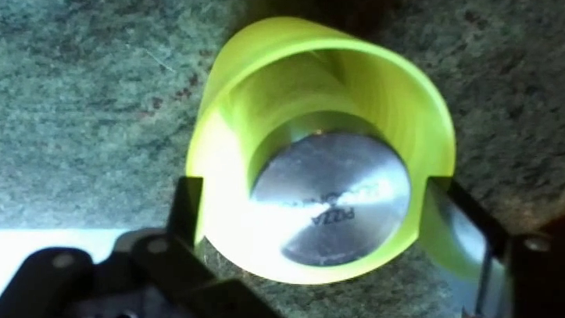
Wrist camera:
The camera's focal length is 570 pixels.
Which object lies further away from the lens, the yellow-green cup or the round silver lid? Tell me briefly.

The yellow-green cup sits farther back.

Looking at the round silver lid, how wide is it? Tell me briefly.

Close to 43 millimeters.

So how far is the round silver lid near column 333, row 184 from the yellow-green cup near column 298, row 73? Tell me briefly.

I'd say 48 millimeters.

